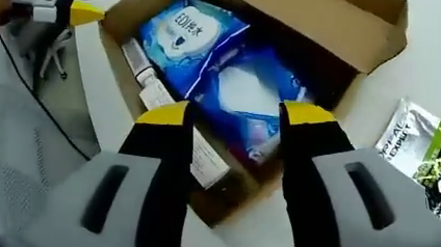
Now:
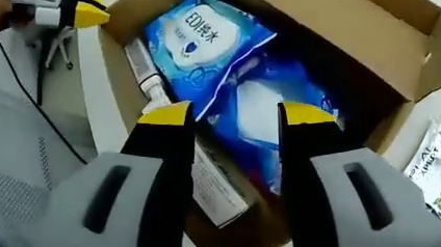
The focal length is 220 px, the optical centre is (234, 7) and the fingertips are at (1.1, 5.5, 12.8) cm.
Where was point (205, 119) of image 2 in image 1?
[192, 98]
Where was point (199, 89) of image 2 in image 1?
[186, 74]
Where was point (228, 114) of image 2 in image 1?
[210, 92]
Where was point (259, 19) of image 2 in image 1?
[236, 14]
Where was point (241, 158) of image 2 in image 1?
[224, 129]
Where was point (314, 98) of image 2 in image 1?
[284, 77]
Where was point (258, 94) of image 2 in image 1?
[237, 77]
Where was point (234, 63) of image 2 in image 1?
[214, 49]
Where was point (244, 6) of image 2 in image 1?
[225, 5]
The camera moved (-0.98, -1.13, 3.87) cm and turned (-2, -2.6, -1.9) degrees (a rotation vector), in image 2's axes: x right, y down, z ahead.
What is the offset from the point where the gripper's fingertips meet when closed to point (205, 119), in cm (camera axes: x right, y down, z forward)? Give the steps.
In image 1: (192, 98)
Lens distortion: too large to triangulate
Estimated depth ≈ 15.4 cm
Right of the camera ≈ -2.3 cm
Down from the camera ≈ 8.8 cm
From the fingertips = (right, down, depth) - fingertips = (-2.3, 8.8, 15.4) - (1.1, 5.5, 12.8) = (-3.4, 3.3, 2.6) cm
If I closed now, would that point be between the fingertips? no
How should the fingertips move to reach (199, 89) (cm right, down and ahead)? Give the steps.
In image 1: (186, 74)
Lens distortion: too large to triangulate
Estimated depth ≈ 17.3 cm
Right of the camera ≈ -3.0 cm
Down from the camera ≈ 6.9 cm
From the fingertips = (right, down, depth) - fingertips = (-3.0, 6.9, 17.3) - (1.1, 5.5, 12.8) = (-4.1, 1.4, 4.5) cm
If I closed now, would that point be between the fingertips? no
